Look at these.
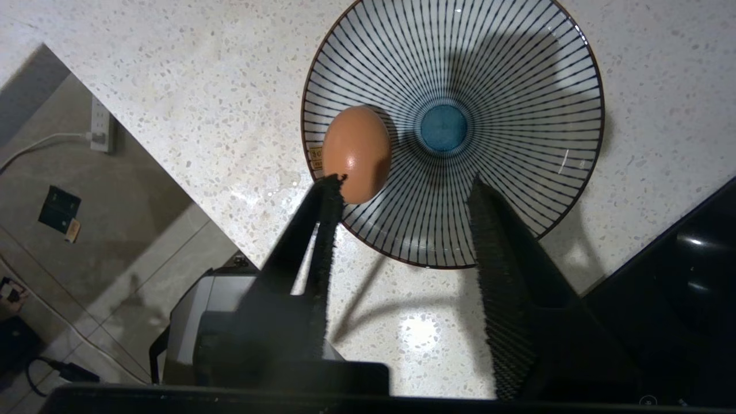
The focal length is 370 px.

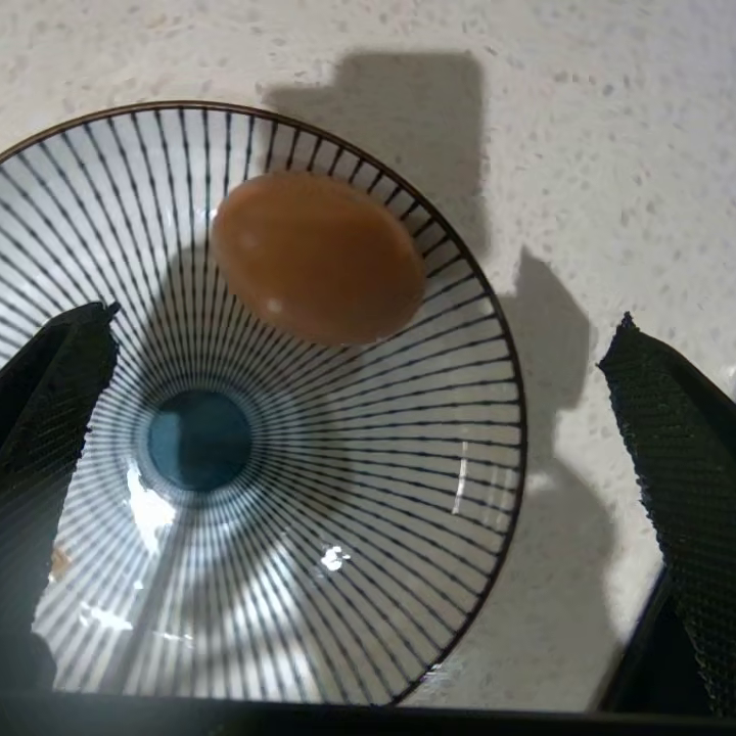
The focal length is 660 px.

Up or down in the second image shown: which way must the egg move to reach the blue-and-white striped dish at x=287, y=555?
down

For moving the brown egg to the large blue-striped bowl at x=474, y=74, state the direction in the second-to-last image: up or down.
up

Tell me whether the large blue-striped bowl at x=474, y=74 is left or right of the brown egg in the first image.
right

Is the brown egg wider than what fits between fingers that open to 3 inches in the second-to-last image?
nope

